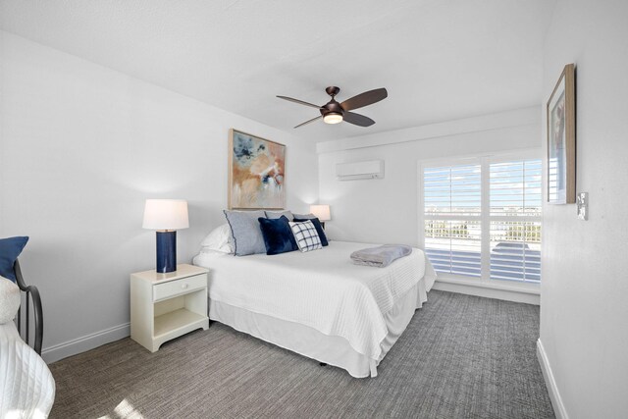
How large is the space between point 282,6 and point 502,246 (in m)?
3.73

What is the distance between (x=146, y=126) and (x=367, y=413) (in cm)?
302

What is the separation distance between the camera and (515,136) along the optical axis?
3.58m

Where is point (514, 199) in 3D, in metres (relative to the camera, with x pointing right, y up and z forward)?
(2.57, 0.13, 3.58)

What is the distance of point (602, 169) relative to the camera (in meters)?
1.00

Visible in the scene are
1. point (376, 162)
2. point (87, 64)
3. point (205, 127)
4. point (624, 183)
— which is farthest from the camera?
point (376, 162)

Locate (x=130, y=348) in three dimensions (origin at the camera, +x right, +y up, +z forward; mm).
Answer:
(-1563, -1184, 2379)

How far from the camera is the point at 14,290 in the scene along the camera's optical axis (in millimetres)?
1278

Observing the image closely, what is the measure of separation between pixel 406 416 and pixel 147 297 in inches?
83.3

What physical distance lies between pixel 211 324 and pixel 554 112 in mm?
3298

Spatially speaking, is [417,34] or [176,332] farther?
[176,332]

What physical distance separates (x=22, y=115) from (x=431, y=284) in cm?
432

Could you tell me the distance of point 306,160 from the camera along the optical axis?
4.97 metres

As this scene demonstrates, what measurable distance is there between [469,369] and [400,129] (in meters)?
3.31

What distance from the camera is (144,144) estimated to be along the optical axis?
2.74 m

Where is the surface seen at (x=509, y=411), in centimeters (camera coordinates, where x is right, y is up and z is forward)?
(115, -119, 164)

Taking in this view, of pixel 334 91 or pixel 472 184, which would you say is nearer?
pixel 334 91

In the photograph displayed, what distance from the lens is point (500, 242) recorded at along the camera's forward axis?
368 centimetres

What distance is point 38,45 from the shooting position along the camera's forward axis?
212 centimetres

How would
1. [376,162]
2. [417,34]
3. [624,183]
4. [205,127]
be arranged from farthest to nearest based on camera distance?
[376,162] → [205,127] → [417,34] → [624,183]

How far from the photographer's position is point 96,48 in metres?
2.19

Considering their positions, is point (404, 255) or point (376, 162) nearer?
point (404, 255)

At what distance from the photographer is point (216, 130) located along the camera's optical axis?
11.2 ft
